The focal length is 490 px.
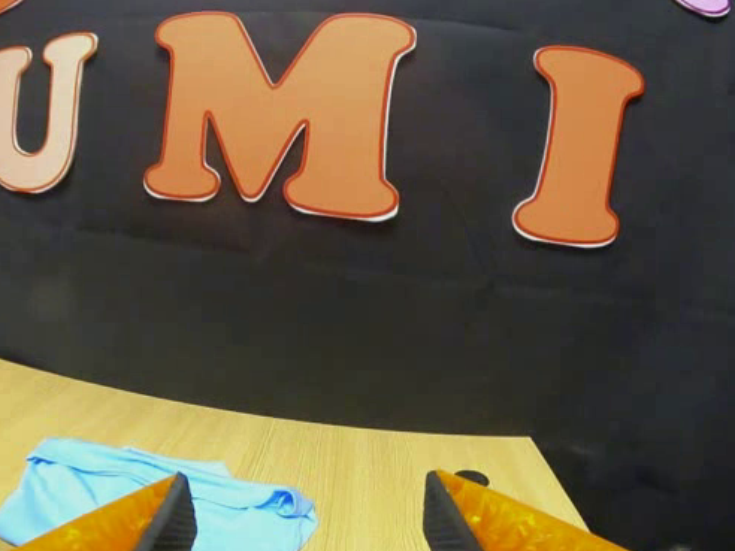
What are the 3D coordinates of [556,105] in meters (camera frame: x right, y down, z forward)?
(0.184, -0.180, 0.403)

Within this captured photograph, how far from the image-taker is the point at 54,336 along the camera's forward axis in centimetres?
50.1

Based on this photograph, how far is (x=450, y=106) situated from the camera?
0.408m

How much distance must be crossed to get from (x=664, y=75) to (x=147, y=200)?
0.562m

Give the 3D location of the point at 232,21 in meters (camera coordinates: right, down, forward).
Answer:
(-0.122, -0.281, 0.390)

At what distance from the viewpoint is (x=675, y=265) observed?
1.442 feet

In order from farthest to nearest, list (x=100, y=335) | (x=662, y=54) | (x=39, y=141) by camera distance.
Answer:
(x=100, y=335), (x=39, y=141), (x=662, y=54)

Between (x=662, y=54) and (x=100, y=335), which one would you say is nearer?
(x=662, y=54)

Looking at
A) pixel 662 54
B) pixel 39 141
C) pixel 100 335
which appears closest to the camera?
pixel 662 54

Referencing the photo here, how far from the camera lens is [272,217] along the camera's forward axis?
0.448 meters

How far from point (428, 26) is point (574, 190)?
222 mm

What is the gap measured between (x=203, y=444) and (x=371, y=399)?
0.632 ft

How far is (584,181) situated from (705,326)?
0.256 meters

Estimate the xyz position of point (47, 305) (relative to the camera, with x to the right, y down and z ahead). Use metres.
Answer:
(-0.388, 0.042, 0.488)

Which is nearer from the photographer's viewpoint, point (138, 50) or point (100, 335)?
point (138, 50)

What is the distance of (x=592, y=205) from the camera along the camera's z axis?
0.428 metres

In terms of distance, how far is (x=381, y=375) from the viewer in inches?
19.75

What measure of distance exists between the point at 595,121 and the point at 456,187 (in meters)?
0.161

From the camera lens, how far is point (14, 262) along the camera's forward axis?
0.469 m

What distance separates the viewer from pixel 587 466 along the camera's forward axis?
1.752 ft

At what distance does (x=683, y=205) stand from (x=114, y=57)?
623 millimetres

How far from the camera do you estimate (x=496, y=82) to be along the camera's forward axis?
0.401 meters
